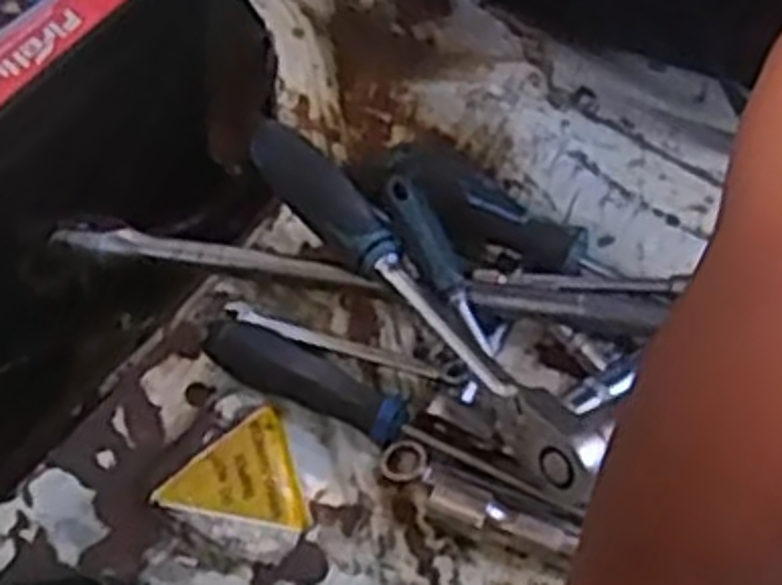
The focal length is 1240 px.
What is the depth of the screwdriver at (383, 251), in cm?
57.7
